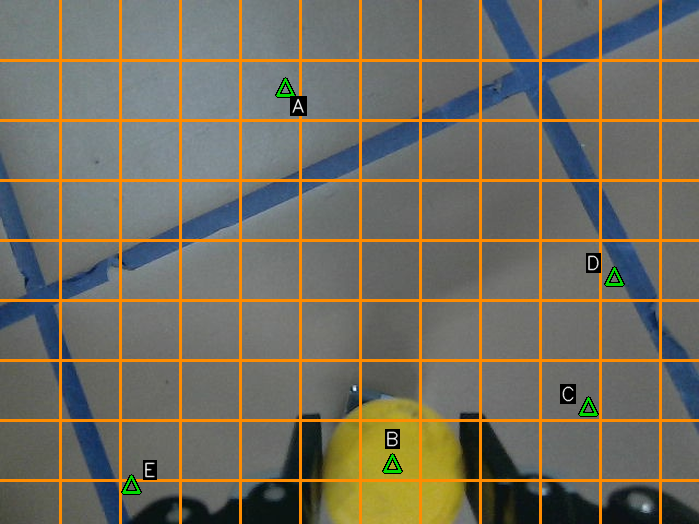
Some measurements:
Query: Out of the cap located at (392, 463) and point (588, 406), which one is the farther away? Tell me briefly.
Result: Point (588, 406).
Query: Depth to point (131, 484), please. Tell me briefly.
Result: Looks like 22.2 cm.
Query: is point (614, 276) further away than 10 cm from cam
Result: yes
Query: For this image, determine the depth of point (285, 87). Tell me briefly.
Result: Approximately 22.9 cm.
